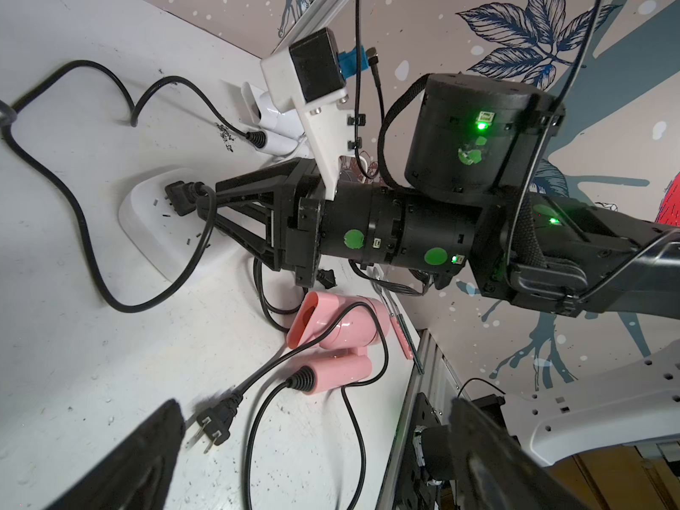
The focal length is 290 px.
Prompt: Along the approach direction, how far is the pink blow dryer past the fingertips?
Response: 19.3 centimetres.

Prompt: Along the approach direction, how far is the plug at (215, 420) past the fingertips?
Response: 8.1 centimetres.

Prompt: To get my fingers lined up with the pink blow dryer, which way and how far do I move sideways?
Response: Right 4.3 centimetres.

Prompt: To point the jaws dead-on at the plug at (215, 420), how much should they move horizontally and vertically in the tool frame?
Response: Left 7.7 centimetres; down 12.5 centimetres.

